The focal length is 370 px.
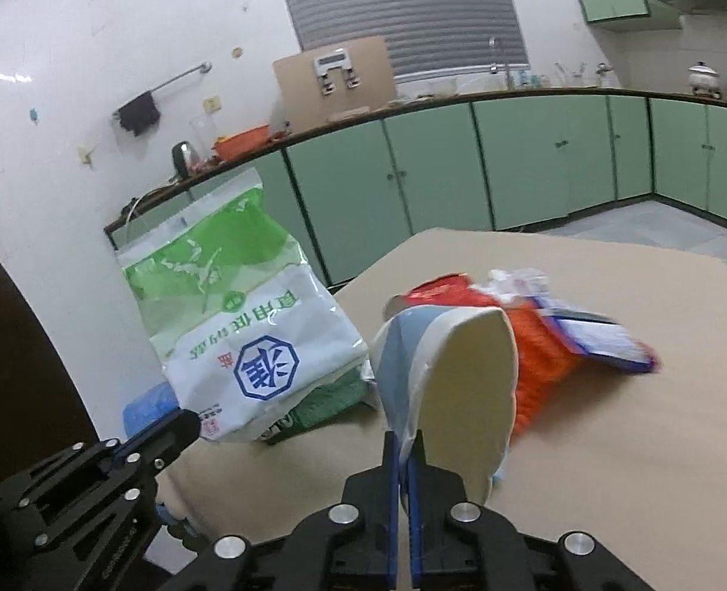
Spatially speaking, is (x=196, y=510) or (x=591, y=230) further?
(x=591, y=230)

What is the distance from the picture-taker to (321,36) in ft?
5.640

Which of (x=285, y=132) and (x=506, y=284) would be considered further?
(x=285, y=132)

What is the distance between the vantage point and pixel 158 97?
5.339 ft

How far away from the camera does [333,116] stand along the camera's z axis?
5.420ft

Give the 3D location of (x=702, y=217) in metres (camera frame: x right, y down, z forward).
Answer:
(2.084, -0.604, 1.534)

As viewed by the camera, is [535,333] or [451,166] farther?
[451,166]

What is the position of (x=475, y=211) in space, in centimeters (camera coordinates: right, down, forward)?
(54.6, -43.2, 174.7)

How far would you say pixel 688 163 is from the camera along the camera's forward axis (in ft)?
4.927

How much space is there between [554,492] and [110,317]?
170.1 centimetres

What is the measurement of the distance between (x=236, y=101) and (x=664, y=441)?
2.186 m

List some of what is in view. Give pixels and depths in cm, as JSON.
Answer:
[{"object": "beige table", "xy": [640, 448], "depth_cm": 18.4}]

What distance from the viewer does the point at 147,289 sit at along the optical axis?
0.216m

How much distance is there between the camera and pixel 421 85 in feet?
6.323

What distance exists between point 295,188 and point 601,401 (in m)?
1.505

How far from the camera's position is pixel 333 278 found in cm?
174.4

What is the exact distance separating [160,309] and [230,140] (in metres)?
1.410

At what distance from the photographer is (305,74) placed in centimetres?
154.2
